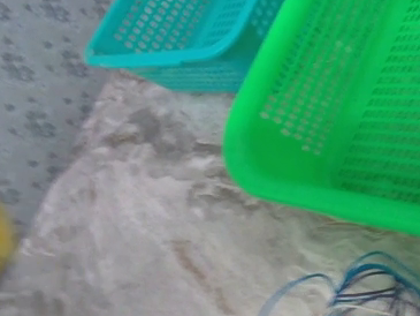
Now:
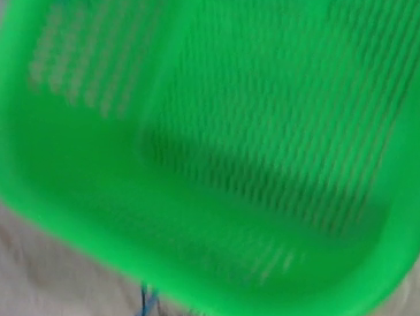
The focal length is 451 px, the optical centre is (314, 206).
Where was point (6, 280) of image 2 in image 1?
[196, 312]
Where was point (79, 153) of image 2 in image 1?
[291, 176]
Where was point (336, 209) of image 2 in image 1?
out of view
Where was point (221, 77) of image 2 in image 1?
[403, 121]
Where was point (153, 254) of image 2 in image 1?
[391, 201]
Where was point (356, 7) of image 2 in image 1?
out of view
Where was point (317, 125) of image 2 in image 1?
out of view
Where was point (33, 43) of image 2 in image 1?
[272, 87]
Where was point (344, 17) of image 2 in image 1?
out of view
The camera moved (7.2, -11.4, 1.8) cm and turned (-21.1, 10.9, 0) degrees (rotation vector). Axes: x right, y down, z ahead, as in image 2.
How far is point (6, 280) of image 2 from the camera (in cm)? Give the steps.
Match in image 1: (196, 312)
Lens distortion: too large to triangulate
Estimated depth ≈ 36.7 cm
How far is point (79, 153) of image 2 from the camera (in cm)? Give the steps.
Match in image 1: (291, 176)
Lens distortion: small
With the camera's turn undone = (291, 176) rotated by (21.1, -10.9, 0) degrees = (195, -8)
Shift in y = -8 - 153 = -161 px
Pixels from centre = -8 - 206 = -214 px
Depth = (focal length × move down - pixels from centre × move ahead) / shift = (451 × (-11.4) - (-214) × 1.8) / (-161) = (-5141.4 - (-385.2)) / (-161) = -4756.2 / (-161) = 29.5 cm
